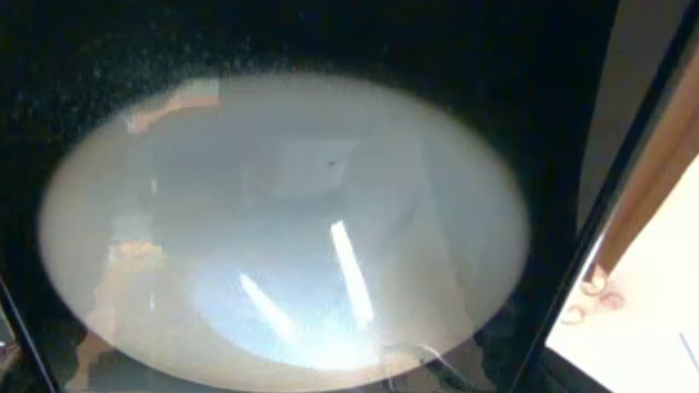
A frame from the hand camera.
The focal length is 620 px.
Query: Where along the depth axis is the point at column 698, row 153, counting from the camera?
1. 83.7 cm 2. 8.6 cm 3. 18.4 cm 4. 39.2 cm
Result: 1.
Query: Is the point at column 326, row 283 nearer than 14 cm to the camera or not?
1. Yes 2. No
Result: 1.
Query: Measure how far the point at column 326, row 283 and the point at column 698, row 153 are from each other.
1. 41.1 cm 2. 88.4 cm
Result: 2.
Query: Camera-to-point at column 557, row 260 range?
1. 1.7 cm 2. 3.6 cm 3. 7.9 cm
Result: 3.
